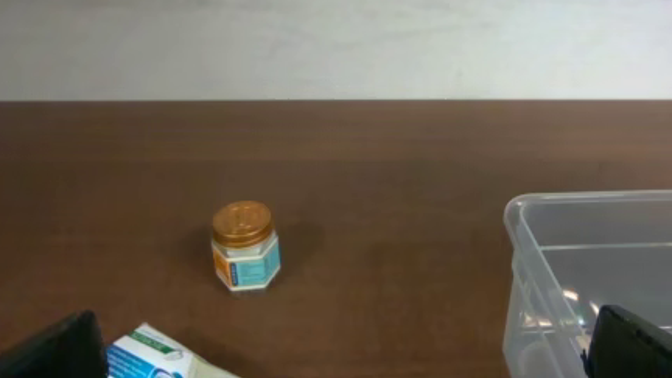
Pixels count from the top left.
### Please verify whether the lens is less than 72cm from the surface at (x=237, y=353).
Yep

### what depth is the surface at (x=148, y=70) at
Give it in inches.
24.1in

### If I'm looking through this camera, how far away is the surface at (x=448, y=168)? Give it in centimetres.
48.5cm

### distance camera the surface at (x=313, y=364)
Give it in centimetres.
30.1cm

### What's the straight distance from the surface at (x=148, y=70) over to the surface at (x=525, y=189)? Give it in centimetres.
45.4cm

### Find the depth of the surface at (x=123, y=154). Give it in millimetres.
517mm

